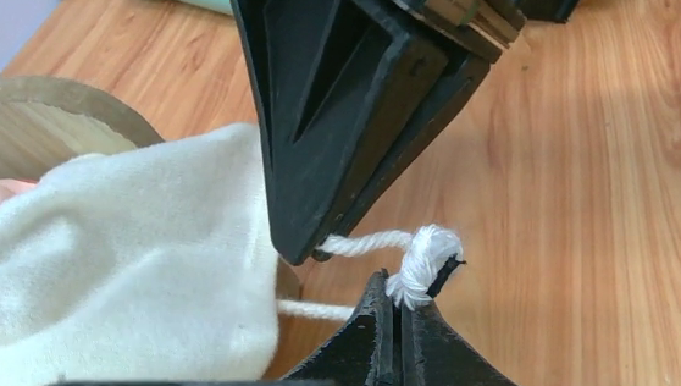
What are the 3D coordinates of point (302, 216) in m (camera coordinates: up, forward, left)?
(-0.007, 0.158, 0.011)

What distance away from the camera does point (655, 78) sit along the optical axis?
0.260 m

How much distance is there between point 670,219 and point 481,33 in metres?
0.138

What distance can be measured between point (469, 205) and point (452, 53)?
5.18 inches

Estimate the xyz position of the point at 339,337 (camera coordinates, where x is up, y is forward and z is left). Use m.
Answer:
(-0.027, 0.098, 0.000)

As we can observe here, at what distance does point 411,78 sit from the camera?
0.131 m

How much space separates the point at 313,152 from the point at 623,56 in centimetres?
21.4

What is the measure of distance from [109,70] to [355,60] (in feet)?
1.420

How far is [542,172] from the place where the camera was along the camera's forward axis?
0.254 metres

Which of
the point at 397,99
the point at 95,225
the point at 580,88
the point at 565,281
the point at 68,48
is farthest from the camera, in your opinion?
the point at 68,48

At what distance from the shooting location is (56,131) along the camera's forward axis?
0.578ft

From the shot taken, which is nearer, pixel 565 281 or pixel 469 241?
pixel 565 281

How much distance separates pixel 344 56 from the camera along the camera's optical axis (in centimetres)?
14.5

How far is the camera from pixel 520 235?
238mm

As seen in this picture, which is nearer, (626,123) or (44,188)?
(44,188)

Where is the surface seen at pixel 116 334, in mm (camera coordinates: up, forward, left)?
(-36, 140, 57)

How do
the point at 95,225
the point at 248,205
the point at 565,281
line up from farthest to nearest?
the point at 565,281 > the point at 248,205 > the point at 95,225

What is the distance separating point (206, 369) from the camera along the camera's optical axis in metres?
0.141

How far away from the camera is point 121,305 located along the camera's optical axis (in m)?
0.146

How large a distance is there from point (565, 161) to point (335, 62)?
0.514ft

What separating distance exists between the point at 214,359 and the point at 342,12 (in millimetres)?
96

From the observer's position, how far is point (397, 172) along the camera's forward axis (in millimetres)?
164

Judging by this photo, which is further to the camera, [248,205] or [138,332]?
[248,205]
